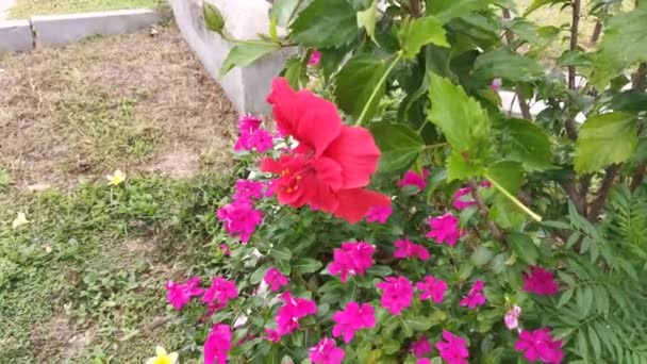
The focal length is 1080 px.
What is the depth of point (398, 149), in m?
0.974
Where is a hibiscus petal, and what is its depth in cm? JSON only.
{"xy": [354, 155], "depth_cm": 80.7}
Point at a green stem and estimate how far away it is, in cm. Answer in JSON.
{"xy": [378, 87], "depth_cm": 90.1}
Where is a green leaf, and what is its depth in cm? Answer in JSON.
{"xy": [458, 117], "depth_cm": 89.2}
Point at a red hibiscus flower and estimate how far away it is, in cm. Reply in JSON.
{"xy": [322, 156], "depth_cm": 81.1}
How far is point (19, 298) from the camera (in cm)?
189.3
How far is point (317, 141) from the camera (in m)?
0.812
